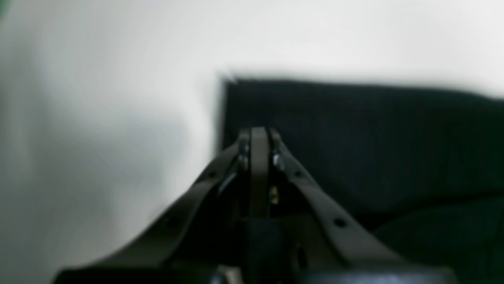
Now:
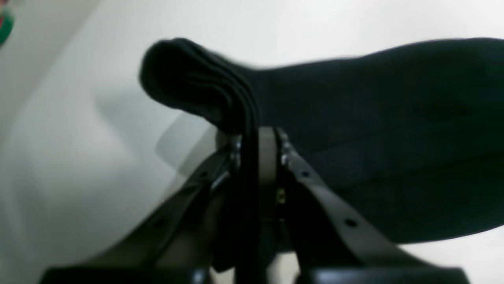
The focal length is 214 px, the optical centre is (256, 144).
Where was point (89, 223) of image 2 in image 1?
[101, 231]
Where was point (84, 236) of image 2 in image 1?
[95, 243]
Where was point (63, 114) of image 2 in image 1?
[80, 108]
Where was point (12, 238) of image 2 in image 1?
[24, 230]
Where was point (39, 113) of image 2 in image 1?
[54, 102]
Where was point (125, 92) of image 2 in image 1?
[148, 96]
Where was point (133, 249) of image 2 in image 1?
on the gripper
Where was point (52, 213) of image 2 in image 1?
[65, 214]
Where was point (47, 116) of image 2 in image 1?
[62, 108]
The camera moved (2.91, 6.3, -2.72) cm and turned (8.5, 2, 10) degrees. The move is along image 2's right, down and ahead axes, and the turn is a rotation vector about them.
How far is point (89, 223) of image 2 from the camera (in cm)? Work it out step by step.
In image 1: (101, 231)
Lens distortion: small
Corrected for the turn = (101, 231) rotated by (-8.5, -2, -10) degrees = (98, 304)
Shift in y = 304 - 223 = 81 px
Pixels from centre = 304 - 144 = 160 px
Depth = (focal length * move down - pixels from centre * move ahead) / shift = (214 * 6.3 - 160 * (-2.72)) / 81 = (1348.2 - (-435.2)) / 81 = 1783.4 / 81 = 22.0 cm
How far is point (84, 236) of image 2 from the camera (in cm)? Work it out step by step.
In image 1: (95, 243)
Lens distortion: small
Corrected for the turn = (95, 243) rotated by (-8.5, -2, -10) degrees = (92, 320)
Shift in y = 320 - 236 = 84 px
Pixels from centre = 320 - 144 = 176 px
Depth = (focal length * move down - pixels from centre * move ahead) / shift = (214 * 6.3 - 176 * (-2.72)) / 84 = (1348.2 - (-478.72)) / 84 = 1826.92 / 84 = 21.7 cm
